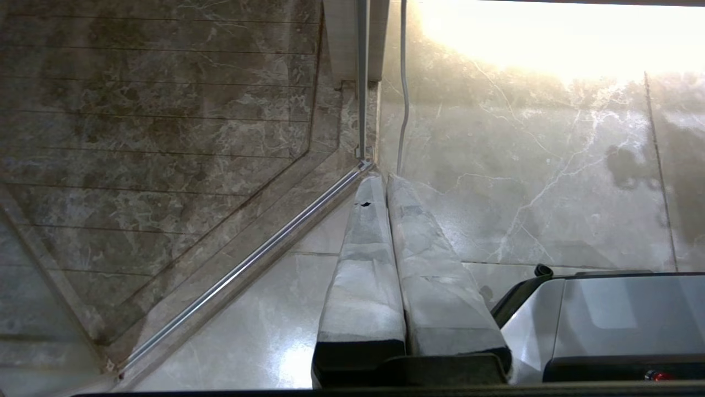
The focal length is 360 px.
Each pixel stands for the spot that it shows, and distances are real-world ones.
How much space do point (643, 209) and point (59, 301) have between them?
1148mm

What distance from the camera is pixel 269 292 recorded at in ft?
2.23

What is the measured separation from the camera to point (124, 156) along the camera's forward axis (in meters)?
0.74

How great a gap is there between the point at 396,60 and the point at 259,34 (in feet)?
1.05

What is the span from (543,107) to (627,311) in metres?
0.48

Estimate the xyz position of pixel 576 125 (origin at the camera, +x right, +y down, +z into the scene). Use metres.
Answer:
(0.476, -0.167, 0.757)

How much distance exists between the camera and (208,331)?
2.173ft

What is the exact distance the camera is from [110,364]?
62.4 centimetres

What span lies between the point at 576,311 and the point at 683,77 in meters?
0.70

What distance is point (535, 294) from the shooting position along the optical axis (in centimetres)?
43.9

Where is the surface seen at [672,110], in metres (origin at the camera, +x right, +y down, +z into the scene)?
(0.685, -0.200, 0.761)

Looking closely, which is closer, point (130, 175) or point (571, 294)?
point (571, 294)

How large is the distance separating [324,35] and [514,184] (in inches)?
19.82

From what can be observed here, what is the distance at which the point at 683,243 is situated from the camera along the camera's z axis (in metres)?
0.69

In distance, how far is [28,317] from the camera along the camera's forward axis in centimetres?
67.5

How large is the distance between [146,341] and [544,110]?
0.91 m

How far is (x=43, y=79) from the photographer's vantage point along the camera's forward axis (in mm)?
788

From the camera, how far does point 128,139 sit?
0.75 m

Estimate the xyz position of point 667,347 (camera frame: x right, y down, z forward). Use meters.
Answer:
(0.372, 0.170, 0.421)

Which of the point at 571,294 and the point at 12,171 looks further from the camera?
the point at 12,171

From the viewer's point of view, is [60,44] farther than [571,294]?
Yes
